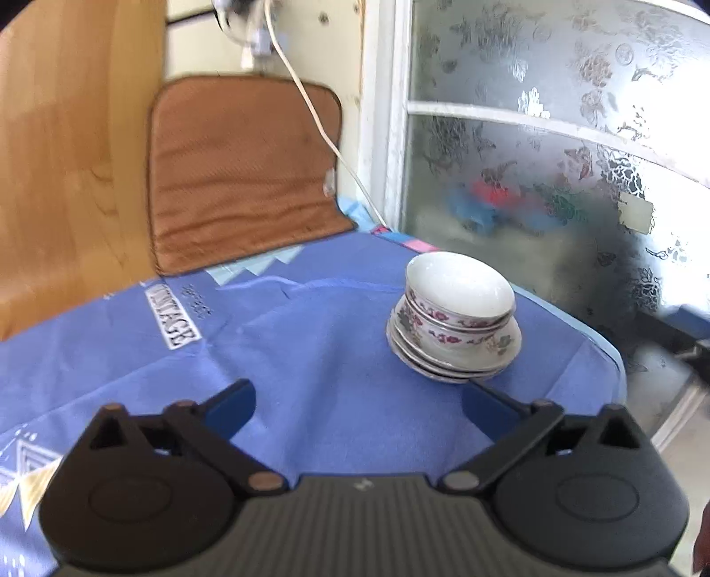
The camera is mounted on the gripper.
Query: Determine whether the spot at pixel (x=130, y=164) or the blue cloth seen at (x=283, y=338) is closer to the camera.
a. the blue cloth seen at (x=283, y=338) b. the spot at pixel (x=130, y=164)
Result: a
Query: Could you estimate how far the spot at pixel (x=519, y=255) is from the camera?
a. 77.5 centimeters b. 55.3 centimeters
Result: b
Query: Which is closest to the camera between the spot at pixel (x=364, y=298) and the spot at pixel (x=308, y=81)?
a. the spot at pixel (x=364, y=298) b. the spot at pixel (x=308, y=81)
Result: a
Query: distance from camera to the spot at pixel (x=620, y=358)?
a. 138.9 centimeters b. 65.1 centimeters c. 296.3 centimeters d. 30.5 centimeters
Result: d
